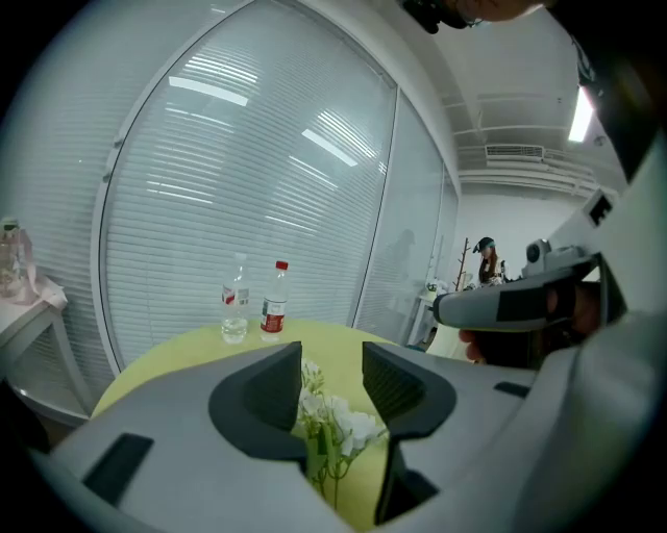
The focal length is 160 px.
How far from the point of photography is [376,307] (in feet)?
3.295

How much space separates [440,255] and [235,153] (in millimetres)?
2151

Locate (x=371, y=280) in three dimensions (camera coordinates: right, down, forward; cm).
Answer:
(23.3, 8.8, 90.6)

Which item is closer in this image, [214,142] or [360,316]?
[214,142]

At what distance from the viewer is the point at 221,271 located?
0.444 meters

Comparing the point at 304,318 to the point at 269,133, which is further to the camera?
the point at 304,318

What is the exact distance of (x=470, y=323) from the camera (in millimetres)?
85

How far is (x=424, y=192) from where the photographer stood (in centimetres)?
117.5

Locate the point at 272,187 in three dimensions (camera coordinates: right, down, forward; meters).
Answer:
(-0.205, -0.268, 0.489)

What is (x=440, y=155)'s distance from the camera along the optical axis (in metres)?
1.359

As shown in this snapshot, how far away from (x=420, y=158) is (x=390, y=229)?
0.779 m

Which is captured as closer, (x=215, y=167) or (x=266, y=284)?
(x=215, y=167)

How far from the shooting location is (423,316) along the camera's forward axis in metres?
1.513

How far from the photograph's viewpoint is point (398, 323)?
1298 millimetres

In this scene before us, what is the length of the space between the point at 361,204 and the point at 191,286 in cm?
78.1

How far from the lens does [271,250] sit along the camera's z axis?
53.8 cm

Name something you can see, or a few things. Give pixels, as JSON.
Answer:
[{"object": "flowers", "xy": [336, 420]}]

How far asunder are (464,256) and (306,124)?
2618 mm
